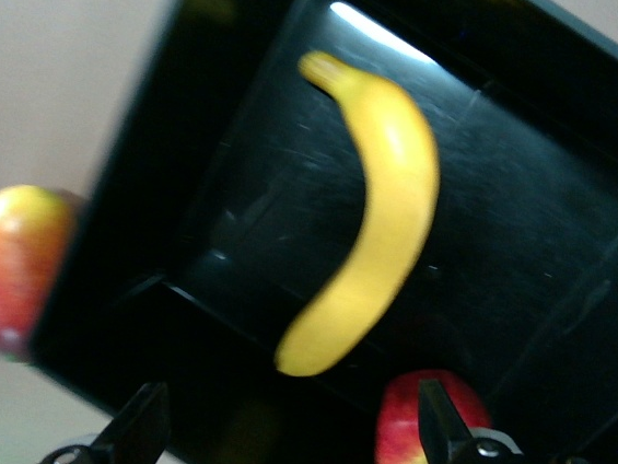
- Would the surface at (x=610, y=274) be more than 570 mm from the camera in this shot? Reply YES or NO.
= NO
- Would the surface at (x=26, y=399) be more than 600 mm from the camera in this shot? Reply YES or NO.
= NO
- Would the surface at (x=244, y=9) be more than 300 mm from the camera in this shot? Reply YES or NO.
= NO
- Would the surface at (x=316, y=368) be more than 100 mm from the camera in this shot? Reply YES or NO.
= YES
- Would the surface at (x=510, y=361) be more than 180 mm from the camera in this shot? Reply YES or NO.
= YES
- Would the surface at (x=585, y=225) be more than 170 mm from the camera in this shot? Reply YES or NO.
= YES
